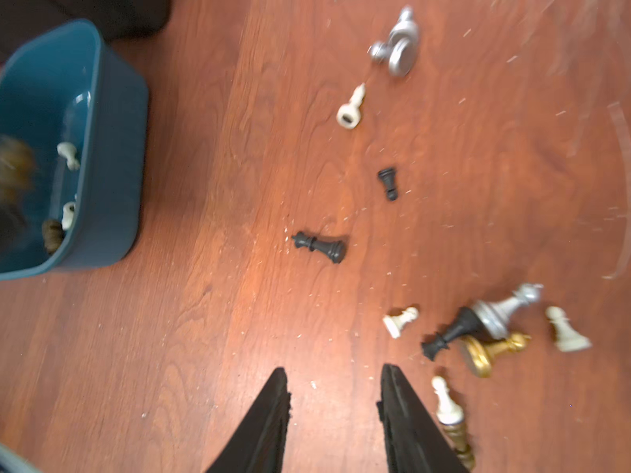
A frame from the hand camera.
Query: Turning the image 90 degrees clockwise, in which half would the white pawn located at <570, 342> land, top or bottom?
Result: bottom
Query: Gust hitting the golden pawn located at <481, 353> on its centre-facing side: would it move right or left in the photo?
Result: right
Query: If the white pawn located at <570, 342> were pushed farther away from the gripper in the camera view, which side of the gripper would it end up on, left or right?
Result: right
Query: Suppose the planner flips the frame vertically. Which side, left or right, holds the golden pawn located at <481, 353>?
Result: right
